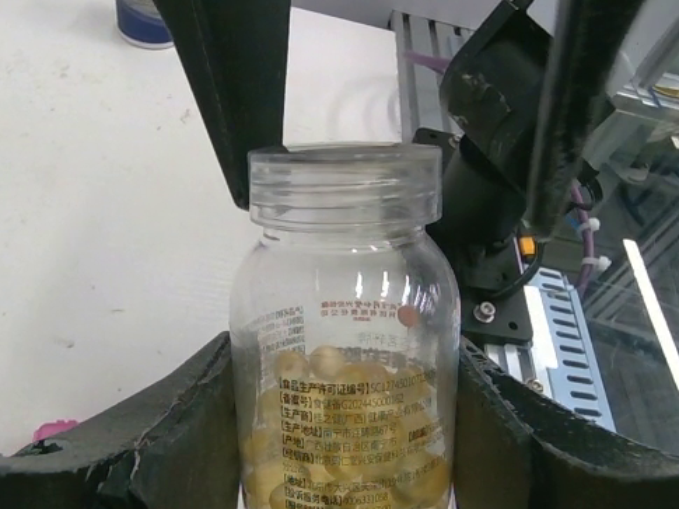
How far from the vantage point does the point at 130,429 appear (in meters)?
0.08

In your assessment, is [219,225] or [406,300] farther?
[219,225]

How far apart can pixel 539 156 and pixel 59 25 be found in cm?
45.9

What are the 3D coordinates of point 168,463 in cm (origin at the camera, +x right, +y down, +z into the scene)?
(-2.5, 3.1, 8.0)

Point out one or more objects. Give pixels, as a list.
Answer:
- small blue-and-white cylinder (137,2)

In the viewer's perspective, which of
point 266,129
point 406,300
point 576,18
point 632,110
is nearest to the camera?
point 576,18

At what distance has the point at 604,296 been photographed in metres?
0.39

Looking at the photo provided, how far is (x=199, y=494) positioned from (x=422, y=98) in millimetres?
455

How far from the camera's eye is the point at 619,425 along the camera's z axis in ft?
1.06

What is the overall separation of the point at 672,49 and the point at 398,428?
0.66 m

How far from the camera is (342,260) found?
100 millimetres

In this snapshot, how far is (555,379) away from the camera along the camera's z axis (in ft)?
1.10

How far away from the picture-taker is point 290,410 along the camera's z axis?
0.338 ft

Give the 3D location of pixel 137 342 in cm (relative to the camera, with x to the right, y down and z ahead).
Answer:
(-10.5, 4.6, 28.6)

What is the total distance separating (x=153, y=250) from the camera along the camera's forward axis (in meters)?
0.33

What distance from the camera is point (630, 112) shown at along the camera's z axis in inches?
22.86

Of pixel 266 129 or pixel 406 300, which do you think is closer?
pixel 406 300

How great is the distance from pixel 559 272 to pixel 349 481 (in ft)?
1.10
